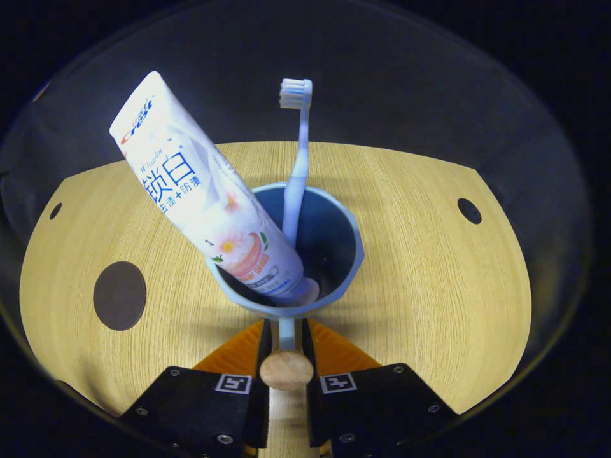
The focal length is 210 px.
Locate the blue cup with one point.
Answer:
(346, 244)

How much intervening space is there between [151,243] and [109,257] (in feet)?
0.220

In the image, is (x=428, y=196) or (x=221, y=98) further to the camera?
(x=428, y=196)

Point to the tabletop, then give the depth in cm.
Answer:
(434, 273), 18.1 cm

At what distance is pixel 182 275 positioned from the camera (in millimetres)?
153

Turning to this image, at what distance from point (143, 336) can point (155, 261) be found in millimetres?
86

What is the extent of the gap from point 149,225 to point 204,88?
0.686ft

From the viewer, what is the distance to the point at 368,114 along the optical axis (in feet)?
0.762

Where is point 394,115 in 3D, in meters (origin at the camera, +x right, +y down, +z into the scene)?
(0.131, -0.182, 0.226)

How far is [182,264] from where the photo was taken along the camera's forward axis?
0.519 ft

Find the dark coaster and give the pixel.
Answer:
(119,296)

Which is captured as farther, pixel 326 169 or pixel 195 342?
pixel 326 169

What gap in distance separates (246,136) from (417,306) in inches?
13.08

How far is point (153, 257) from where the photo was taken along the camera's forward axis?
157mm

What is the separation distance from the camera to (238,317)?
14.2 cm

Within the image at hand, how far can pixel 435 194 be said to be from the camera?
248mm

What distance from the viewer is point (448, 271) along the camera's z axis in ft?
0.603

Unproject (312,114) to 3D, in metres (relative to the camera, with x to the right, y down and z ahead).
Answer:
(0.014, -0.178, 0.237)

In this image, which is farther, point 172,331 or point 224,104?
point 224,104

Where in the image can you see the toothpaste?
(198, 198)

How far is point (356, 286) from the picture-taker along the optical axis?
16.9 cm
